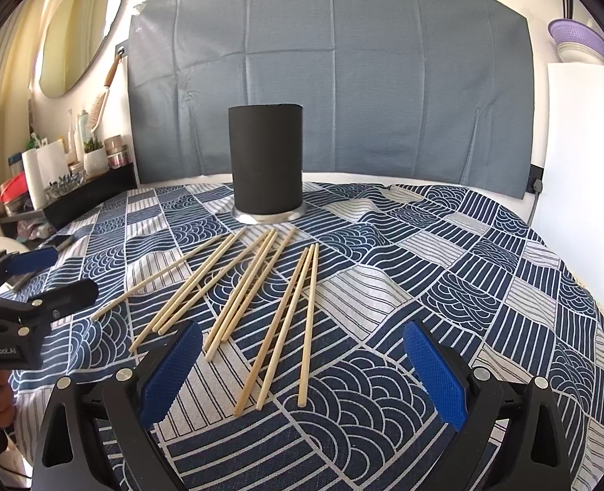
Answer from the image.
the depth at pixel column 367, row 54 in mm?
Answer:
429mm
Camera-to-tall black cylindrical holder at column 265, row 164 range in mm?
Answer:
315mm
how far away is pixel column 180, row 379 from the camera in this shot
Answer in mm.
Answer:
79mm
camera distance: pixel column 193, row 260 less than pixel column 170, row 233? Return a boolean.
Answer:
true
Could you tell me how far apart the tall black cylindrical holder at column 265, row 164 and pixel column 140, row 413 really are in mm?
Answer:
308mm
